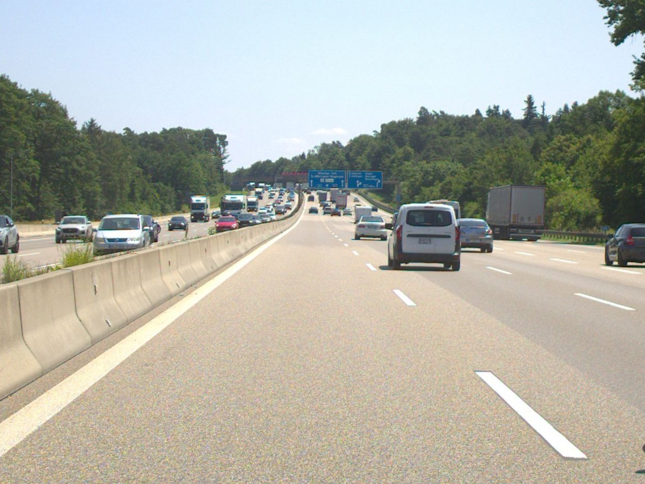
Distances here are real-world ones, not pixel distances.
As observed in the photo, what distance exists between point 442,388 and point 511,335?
263 inches

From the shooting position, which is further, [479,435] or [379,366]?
[379,366]

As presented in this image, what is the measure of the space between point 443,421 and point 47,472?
143 inches

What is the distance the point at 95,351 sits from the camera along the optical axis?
59.7 ft

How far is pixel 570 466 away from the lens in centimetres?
1077

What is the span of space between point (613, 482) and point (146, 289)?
15.3 metres

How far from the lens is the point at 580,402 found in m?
14.5

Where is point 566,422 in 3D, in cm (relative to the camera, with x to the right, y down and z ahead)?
(177, 130, 1295)

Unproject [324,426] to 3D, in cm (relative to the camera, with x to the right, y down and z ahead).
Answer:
(2, 129, 1256)

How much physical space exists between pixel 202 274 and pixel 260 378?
1841 centimetres

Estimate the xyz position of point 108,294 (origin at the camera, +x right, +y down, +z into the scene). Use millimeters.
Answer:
(-2479, 607, 20698)

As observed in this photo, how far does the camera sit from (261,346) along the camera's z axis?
1943cm

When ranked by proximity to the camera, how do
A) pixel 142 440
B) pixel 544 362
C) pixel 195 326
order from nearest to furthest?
1. pixel 142 440
2. pixel 544 362
3. pixel 195 326

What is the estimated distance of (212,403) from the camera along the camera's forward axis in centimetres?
1380

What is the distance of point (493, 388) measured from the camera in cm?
1536

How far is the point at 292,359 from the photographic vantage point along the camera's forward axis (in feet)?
58.5

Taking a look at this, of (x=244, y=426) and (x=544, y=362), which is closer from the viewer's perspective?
(x=244, y=426)

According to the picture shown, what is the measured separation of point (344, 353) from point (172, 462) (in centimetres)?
827

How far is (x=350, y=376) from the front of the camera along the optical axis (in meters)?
16.3

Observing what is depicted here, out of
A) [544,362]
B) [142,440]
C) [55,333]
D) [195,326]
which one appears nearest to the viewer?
[142,440]

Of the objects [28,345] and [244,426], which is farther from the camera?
[28,345]

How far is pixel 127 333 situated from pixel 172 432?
8930 millimetres

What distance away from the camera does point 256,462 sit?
10710 mm
